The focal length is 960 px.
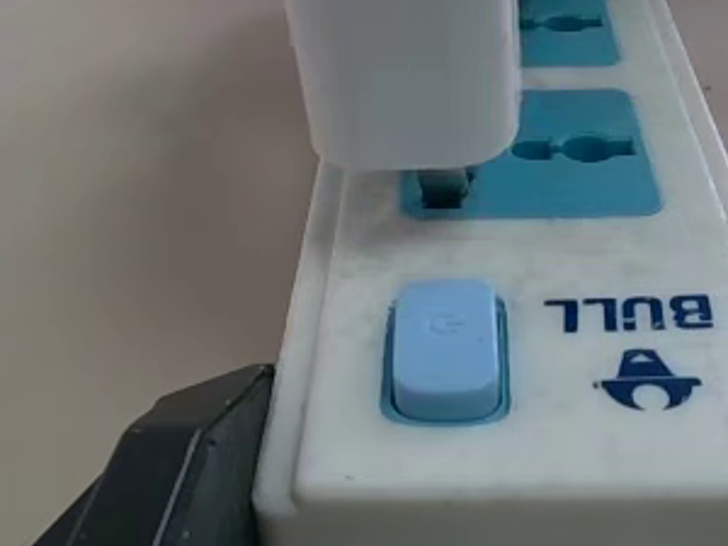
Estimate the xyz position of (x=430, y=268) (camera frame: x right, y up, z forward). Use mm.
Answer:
(8, 1, 114)

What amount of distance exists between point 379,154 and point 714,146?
0.176ft

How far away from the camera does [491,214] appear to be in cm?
12.2

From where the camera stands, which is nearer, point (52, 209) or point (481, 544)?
point (481, 544)

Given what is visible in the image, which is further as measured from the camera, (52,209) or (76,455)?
(52,209)

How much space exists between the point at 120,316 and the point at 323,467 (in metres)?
0.079

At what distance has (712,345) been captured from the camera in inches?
3.91

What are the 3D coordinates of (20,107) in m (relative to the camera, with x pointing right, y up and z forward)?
(-0.074, 0.036, 0.215)

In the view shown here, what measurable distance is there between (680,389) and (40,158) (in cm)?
14.7

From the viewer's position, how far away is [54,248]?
6.92 inches

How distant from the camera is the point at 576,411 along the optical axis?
9.4 cm

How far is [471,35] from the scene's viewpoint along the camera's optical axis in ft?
0.322

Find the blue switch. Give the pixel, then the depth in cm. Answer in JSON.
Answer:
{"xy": [447, 345], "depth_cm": 9.8}

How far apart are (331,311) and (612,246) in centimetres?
3.5

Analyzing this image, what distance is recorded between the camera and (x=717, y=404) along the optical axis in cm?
9.2

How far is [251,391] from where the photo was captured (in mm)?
98

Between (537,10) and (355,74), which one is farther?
(537,10)

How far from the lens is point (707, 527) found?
0.284 ft
